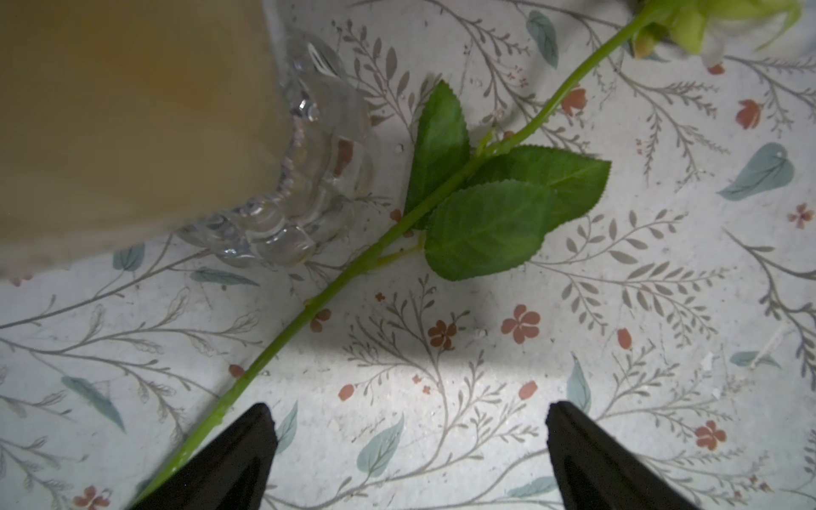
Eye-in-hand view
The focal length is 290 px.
To be level with the green stem near (369, 261), the gripper must still advance 47 millimeters.
To point right at the green stem near (369, 261), I need to shift 16 millimeters left and 30 millimeters up.
